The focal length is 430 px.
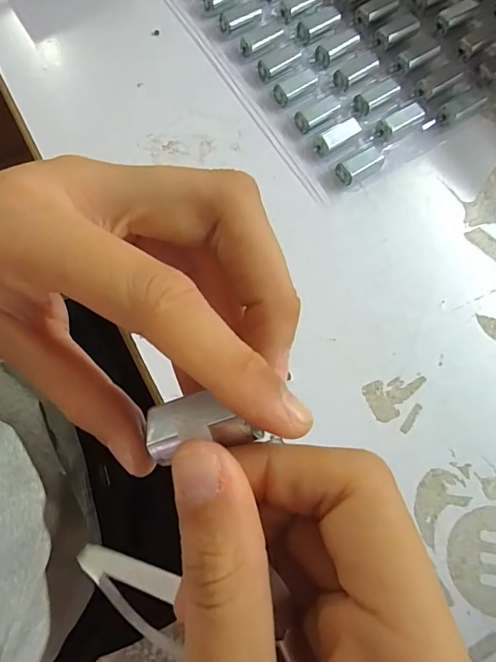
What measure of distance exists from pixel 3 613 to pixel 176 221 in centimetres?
29.7

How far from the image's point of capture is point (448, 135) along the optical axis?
320mm

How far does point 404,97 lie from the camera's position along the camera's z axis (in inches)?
12.53

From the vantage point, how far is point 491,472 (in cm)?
27.8

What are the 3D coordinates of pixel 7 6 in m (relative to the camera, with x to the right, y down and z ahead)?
(-0.187, -0.249, 0.301)

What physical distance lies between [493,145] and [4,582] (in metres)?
0.442

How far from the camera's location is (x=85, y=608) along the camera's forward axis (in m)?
0.365

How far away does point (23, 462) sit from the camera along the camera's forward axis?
318 millimetres

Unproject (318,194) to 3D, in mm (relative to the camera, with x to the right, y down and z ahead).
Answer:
(40, -91, 300)

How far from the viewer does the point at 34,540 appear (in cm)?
30.5

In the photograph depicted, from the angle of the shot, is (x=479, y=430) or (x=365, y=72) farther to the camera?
(x=365, y=72)

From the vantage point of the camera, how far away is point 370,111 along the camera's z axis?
31.3 cm

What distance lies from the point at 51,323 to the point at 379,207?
242mm

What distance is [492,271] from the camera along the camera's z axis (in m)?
0.309

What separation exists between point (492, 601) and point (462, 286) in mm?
178

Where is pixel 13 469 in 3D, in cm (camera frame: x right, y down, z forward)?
(-18.5, 10.7, 30.8)

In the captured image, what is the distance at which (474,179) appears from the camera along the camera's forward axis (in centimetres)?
32.1

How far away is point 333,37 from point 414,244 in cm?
15.8

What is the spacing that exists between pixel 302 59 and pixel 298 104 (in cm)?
3.7
